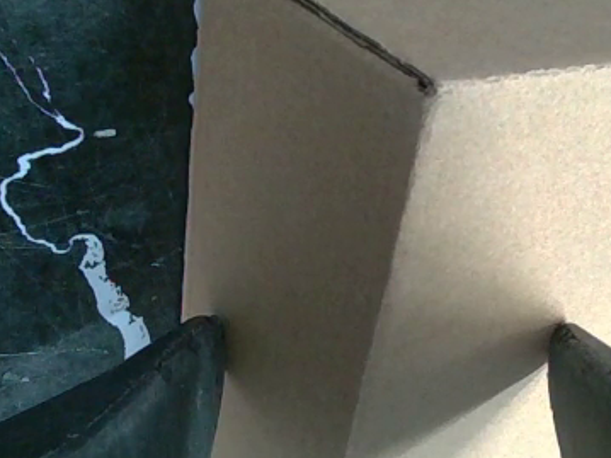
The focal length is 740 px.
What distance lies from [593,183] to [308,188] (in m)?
0.05

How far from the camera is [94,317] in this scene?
0.16 metres

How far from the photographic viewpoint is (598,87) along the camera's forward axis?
0.334 feet

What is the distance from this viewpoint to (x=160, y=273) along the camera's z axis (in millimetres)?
159

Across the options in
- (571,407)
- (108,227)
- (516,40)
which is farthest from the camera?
(108,227)

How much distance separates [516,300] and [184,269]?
0.07 metres

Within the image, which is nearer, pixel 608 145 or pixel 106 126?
pixel 608 145

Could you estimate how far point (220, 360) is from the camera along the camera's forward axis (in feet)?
0.47

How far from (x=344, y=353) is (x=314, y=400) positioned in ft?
0.05

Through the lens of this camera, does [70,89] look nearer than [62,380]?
Yes

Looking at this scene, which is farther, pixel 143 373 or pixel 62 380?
pixel 62 380

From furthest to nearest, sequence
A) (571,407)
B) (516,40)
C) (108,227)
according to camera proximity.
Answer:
(108,227), (571,407), (516,40)

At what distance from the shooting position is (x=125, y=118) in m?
0.14

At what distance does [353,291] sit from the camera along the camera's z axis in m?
0.10

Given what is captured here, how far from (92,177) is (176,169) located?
1.6 cm

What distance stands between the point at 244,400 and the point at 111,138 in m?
0.05

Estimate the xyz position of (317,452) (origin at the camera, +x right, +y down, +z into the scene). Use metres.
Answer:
(0.002, 0.037, 0.122)

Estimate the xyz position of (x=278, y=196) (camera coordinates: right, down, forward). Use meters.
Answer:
(-0.004, -0.005, 0.117)

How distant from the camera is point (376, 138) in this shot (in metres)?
0.09

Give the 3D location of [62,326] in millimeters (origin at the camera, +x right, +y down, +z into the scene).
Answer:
(-48, 19, 152)

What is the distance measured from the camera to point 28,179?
0.433ft

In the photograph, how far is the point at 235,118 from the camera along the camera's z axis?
0.12m

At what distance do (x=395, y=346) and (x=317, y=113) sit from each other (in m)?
0.04
